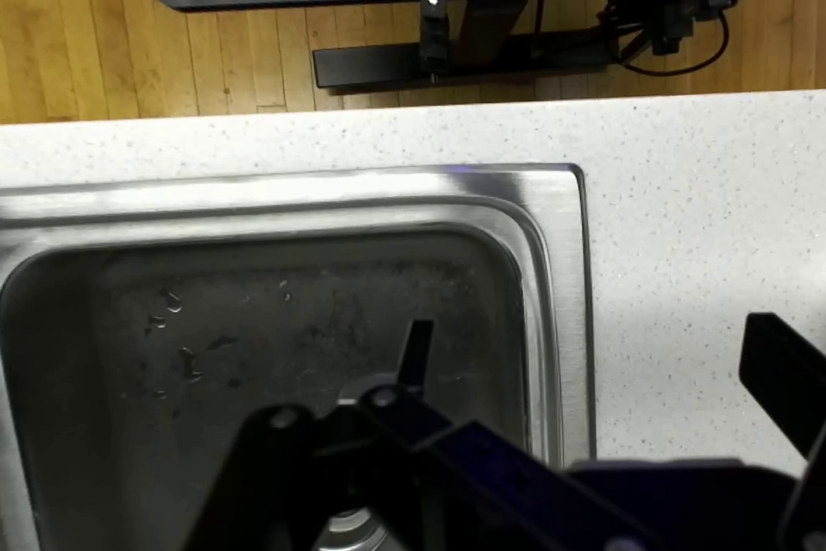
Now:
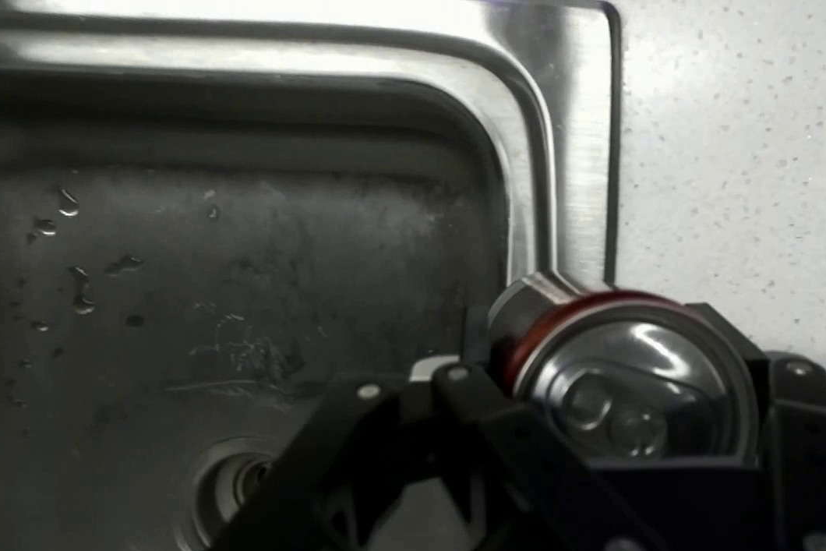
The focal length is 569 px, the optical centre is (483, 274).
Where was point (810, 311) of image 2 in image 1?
[714, 337]
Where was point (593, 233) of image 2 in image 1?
[576, 305]
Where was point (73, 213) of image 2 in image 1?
[178, 310]
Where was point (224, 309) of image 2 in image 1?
[301, 366]
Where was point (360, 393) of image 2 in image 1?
on the gripper
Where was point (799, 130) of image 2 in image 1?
[696, 227]
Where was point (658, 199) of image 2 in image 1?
[615, 279]
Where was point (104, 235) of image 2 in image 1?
[204, 323]
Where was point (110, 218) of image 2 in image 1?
[207, 309]
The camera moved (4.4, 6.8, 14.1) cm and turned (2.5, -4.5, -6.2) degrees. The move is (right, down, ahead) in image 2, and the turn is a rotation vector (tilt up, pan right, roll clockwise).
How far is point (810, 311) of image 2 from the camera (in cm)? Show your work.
In image 1: (714, 337)
Lens distortion: small
Without the rotation = (714, 337) rotated by (-2.5, 4.5, 6.2) degrees = (760, 393)
Disparity in y = 393 − 311 = 82 px
Pixels from centre = 393 − 274 = 119 px
Depth = (focal length × move down − pixels from centre × move ahead) / disparity = (569 × 6.8 − 119 × 14.1) / 82 = (3869.2 − 1677.9) / 82 = 2191.3 / 82 = 26.7 cm
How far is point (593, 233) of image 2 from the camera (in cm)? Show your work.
In image 1: (576, 305)
Lens distortion: small
Without the rotation = (576, 305) rotated by (-2.5, 4.5, 6.2) degrees = (618, 343)
Disparity in y = 343 − 233 = 110 px
Pixels from centre = 343 − 274 = 69 px
Depth = (focal length × move down − pixels from centre × move ahead) / disparity = (569 × 6.8 − 69 × 14.1) / 110 = (3869.2 − 972.9) / 110 = 2896.3 / 110 = 26.3 cm
